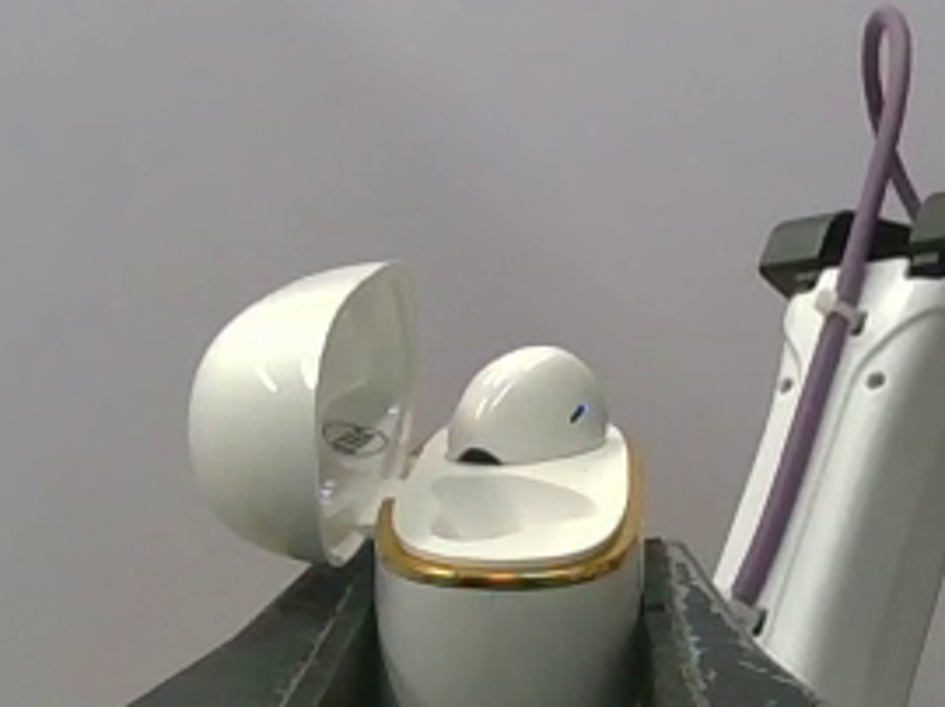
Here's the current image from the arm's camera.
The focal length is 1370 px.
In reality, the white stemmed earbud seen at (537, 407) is 1.4 cm wide.
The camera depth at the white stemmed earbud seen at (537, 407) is 12.9 cm.
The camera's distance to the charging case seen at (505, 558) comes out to 11.0 cm.
